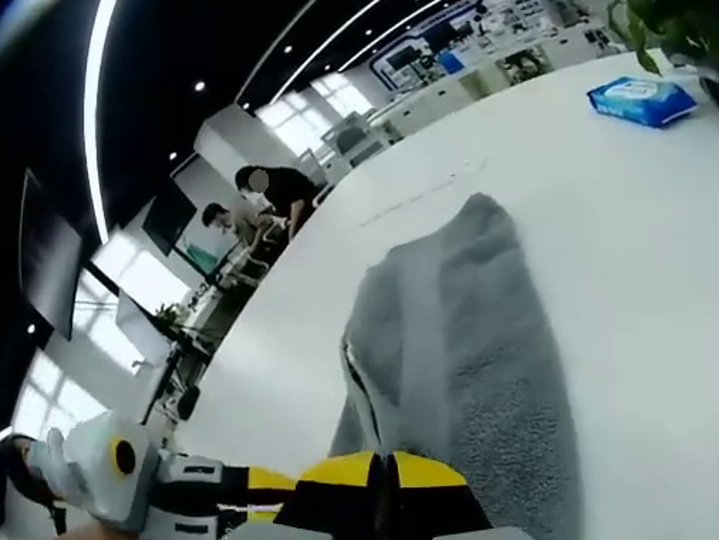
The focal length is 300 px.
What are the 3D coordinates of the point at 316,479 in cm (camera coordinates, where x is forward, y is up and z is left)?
(7.6, -6.4, 1.4)

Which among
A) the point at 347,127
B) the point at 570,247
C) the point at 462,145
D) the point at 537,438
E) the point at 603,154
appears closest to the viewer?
the point at 537,438

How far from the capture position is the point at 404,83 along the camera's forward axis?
180.29 inches

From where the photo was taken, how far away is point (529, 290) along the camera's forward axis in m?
0.208

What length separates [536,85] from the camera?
60.3 centimetres

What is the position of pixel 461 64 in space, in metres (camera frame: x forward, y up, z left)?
(2.277, 2.020, -0.915)

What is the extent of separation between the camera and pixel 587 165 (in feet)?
0.858

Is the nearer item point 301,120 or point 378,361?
point 378,361

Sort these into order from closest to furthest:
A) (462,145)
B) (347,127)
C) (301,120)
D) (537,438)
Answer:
1. (537,438)
2. (462,145)
3. (347,127)
4. (301,120)

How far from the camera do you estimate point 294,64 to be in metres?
4.174

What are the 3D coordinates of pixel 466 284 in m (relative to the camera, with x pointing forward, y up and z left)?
(0.251, -0.012, -0.093)

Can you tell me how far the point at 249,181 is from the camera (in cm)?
196.9

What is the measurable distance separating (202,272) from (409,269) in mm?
1800

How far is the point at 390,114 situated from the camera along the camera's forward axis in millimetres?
2453

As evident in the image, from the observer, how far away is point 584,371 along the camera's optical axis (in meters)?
0.134

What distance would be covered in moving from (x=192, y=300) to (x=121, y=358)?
1544 millimetres

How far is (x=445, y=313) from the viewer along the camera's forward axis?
0.793ft

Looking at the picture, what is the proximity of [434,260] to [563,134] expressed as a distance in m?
0.311

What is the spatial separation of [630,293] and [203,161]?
5150mm

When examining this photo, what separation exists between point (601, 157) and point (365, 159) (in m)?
2.538

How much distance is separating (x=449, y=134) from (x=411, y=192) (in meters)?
0.298

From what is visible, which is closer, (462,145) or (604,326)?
(604,326)

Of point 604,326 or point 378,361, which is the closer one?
point 604,326
